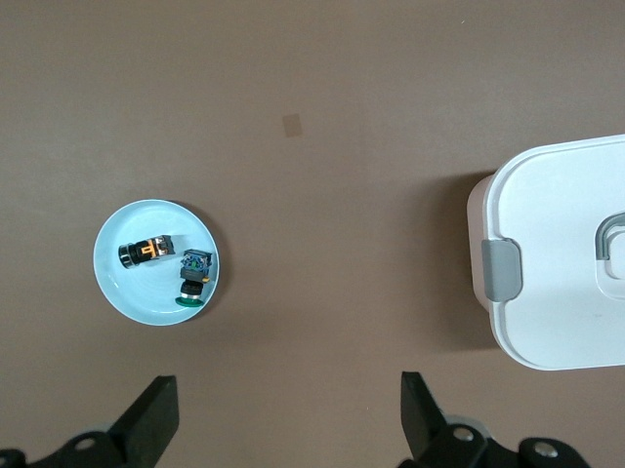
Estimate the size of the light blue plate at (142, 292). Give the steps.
True size ≈ 18.4 cm
Opposite edges: (156, 200), (156, 325)
Apparent size = 325 − 200 = 125 px
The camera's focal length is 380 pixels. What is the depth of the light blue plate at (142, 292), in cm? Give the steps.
Depth = focal length × true size ÷ apparent size = 380 × 18.4 ÷ 125 = 55.9 cm
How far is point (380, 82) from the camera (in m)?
0.516
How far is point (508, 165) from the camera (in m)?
0.373
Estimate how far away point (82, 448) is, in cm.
10.1
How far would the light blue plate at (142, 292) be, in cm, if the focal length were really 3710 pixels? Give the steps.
Depth = focal length × true size ÷ apparent size = 3710 × 18.4 ÷ 125 = 546.1 cm
